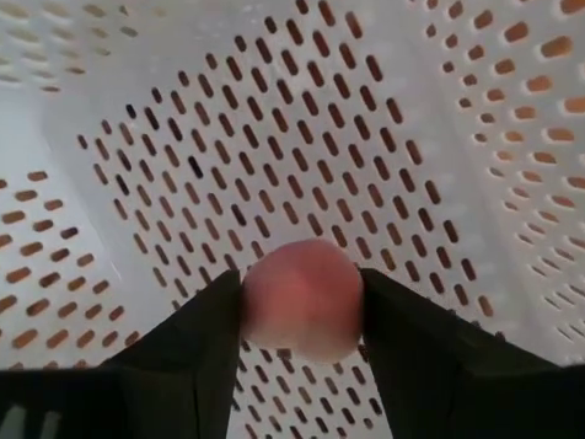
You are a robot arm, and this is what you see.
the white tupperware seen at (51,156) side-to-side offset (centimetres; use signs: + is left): 9
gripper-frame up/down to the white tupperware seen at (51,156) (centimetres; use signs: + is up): 3
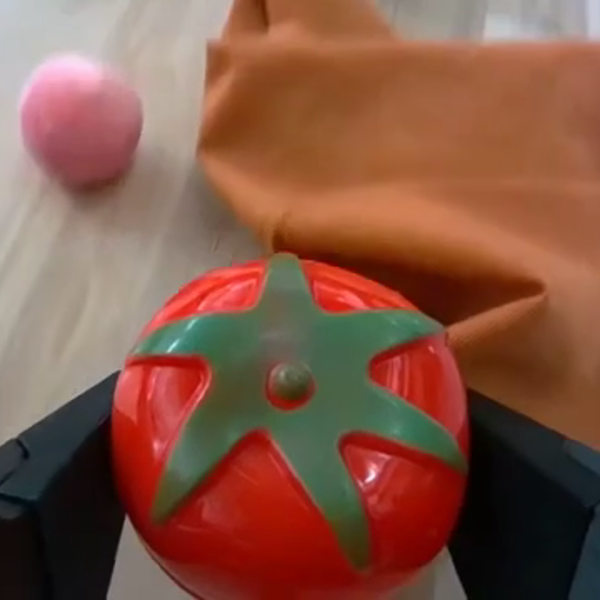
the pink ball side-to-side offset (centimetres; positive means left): 5
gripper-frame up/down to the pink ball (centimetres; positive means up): 5
